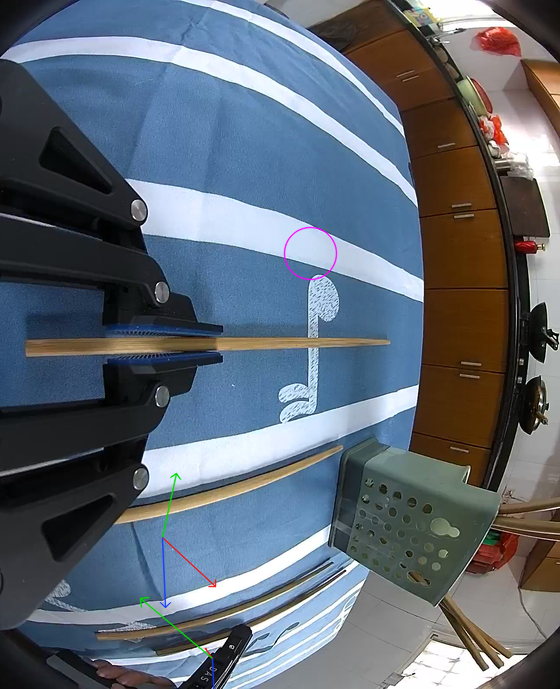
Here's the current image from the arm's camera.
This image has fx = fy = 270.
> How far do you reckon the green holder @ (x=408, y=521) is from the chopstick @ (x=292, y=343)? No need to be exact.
~17 cm
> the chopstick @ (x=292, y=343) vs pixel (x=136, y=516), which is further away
the chopstick @ (x=292, y=343)
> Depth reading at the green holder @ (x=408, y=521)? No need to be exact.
~16 cm
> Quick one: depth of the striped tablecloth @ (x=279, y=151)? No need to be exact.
~15 cm
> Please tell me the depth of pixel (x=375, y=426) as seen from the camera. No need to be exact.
~25 cm
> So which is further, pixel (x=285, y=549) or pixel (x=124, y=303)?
pixel (x=285, y=549)
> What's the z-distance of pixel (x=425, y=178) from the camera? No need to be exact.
~105 cm
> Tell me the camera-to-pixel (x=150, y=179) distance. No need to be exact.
~10 cm
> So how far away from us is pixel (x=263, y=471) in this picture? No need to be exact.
~16 cm
